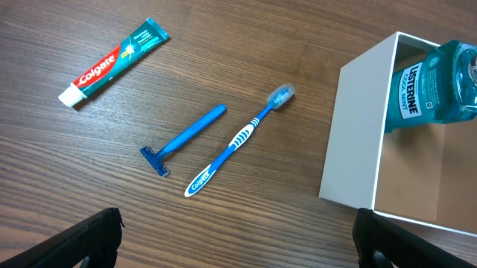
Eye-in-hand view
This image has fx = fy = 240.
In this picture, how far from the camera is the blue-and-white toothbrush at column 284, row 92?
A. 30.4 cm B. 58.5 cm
A.
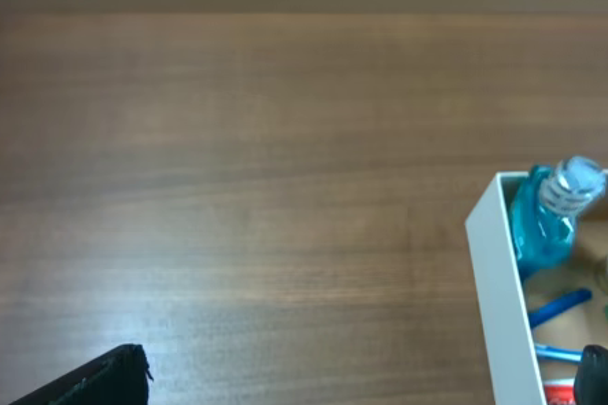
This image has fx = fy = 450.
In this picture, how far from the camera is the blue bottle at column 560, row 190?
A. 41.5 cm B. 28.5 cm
B.
